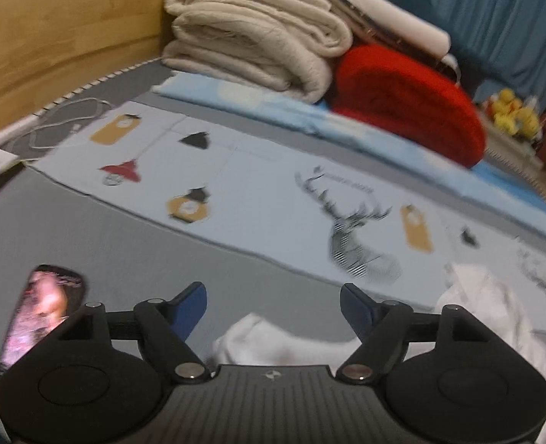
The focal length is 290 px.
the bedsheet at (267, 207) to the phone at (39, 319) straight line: 35.5 cm
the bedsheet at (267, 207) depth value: 44.4 cm
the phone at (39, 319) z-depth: 21.6 cm
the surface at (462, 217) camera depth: 60.9 cm
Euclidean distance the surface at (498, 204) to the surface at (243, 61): 93.8 cm
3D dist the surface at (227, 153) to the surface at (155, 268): 28.7 cm
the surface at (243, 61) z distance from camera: 77.4 cm
